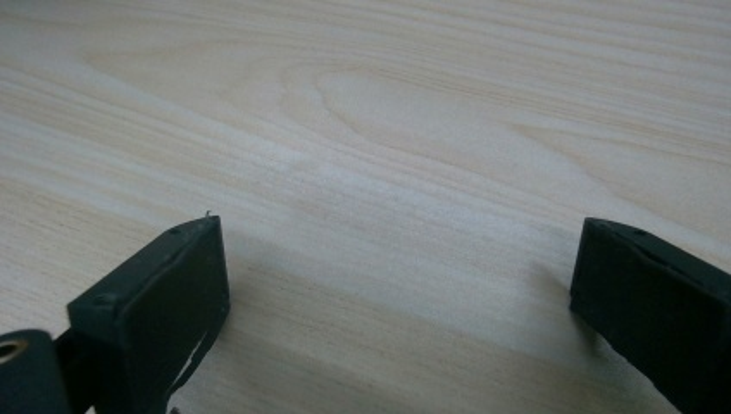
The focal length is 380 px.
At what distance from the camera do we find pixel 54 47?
14.3cm

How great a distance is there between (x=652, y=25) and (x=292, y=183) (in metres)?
0.154

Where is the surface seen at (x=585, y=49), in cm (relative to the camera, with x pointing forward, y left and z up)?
(14.1, -8.4, 6.0)

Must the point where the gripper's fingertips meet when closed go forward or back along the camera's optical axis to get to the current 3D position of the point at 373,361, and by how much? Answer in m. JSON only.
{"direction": "back", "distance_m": 0.022}

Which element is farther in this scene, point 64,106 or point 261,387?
point 64,106

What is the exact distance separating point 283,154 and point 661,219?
11.4cm

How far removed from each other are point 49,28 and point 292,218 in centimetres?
13.4

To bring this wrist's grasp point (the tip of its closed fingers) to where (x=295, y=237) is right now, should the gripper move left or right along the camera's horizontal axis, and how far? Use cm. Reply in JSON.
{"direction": "left", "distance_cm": 2.8}

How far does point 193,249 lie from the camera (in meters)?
0.068

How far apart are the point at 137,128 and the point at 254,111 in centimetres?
3.9

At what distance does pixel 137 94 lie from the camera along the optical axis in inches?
5.17

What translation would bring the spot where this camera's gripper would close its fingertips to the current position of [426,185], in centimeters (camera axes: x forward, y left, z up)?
(0.1, -1.0, 1.3)

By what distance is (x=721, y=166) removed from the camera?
0.116m

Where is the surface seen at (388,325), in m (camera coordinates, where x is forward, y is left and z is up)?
(0.095, -0.006, -0.030)

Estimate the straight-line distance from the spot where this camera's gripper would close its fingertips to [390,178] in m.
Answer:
0.015

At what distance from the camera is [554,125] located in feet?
0.407

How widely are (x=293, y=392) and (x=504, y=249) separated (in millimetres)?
66

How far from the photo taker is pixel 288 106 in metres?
0.128

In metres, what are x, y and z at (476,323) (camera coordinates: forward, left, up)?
(0.095, -0.028, -0.030)

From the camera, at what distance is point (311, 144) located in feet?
0.396

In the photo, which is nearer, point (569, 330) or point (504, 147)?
point (569, 330)

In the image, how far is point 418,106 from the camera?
128mm

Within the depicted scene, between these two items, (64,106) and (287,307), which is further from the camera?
(64,106)

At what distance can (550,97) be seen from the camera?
0.130m

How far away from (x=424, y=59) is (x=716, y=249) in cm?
10.7
